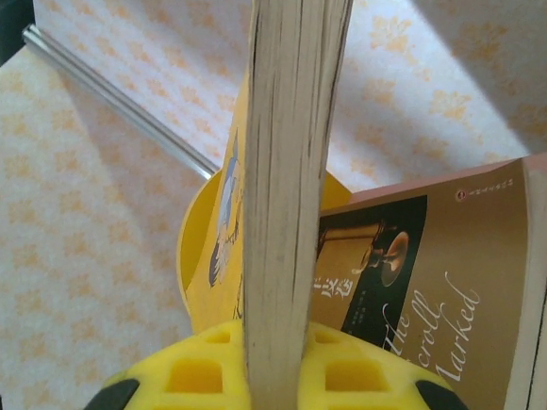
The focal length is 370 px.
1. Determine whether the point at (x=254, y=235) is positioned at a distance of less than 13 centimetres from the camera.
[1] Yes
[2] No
1
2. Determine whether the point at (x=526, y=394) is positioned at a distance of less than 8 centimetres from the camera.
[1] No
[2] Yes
1
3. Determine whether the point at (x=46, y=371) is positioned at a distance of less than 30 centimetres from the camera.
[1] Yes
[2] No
2
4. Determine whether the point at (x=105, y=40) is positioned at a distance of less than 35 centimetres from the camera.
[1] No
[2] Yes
1
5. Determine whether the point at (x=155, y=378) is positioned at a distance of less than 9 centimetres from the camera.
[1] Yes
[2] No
1
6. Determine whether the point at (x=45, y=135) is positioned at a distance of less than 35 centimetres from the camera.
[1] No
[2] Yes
1
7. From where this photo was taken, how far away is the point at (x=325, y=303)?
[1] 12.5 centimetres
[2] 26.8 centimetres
2
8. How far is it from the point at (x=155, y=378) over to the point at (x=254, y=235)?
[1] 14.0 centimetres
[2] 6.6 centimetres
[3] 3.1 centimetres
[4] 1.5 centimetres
3
